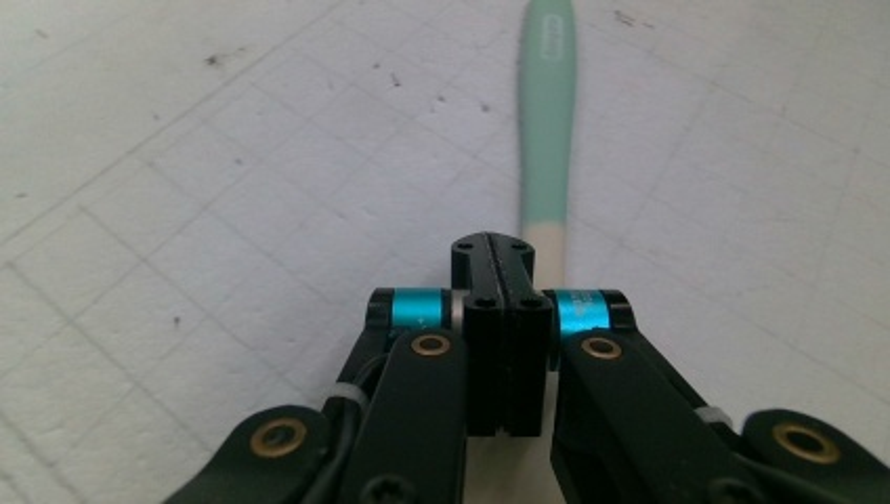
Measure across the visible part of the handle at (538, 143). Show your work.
Actual size ≈ 1.5 cm
Opposite edges: (519, 143), (569, 143)
Size in the image = 569 - 519 = 50 px
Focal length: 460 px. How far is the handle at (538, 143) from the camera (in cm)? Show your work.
Distance = focal length · actual size / size in the image = 460 · 1.5 / 50 = 13.8 cm
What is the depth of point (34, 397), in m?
0.10
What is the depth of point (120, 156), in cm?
12.8
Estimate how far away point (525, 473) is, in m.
0.08
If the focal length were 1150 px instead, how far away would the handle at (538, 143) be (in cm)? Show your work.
Distance = focal length · actual size / size in the image = 1150 · 1.5 / 50 = 34.5 cm
